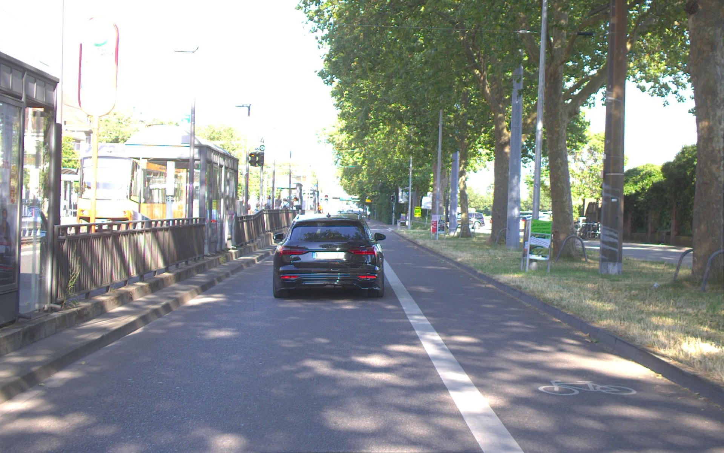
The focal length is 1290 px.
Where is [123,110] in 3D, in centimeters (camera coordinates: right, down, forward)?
(-330, -155, 1807)

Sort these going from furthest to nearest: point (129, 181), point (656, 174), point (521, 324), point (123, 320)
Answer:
point (656, 174) → point (129, 181) → point (521, 324) → point (123, 320)

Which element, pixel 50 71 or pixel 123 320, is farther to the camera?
pixel 123 320

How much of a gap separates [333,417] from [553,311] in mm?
9876

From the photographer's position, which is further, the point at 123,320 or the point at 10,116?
the point at 123,320

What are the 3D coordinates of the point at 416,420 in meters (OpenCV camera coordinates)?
(0.41, 1.40, 9.19)

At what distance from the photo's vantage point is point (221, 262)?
1155 inches

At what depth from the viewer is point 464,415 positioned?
958 cm

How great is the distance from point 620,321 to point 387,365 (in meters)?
4.20

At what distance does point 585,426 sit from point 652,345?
164 inches

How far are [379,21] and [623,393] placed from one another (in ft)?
90.5

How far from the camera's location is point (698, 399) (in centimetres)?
1045

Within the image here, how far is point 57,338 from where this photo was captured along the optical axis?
1354 centimetres

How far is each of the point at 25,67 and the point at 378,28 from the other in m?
25.6

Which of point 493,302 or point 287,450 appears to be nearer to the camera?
point 287,450

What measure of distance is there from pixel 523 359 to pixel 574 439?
4543 millimetres

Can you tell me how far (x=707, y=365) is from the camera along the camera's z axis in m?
11.3

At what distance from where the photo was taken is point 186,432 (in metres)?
8.78

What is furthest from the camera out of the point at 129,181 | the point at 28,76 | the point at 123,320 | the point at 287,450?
the point at 129,181

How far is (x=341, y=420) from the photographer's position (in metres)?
9.23

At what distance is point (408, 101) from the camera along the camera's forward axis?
68982mm

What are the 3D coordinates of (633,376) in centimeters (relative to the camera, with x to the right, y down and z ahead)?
(248, 139, 1171)

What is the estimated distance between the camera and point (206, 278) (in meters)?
24.9
